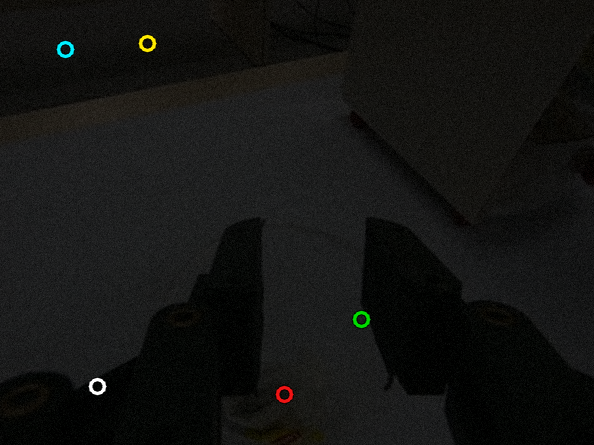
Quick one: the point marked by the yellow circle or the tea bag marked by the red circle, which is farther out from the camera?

The point marked by the yellow circle.

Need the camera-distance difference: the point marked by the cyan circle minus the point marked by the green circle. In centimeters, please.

148.9 cm.

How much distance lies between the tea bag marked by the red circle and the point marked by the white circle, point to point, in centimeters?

11.2 cm.

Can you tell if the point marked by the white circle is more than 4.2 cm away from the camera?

Yes.

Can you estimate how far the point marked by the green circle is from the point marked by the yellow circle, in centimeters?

194.7 cm.

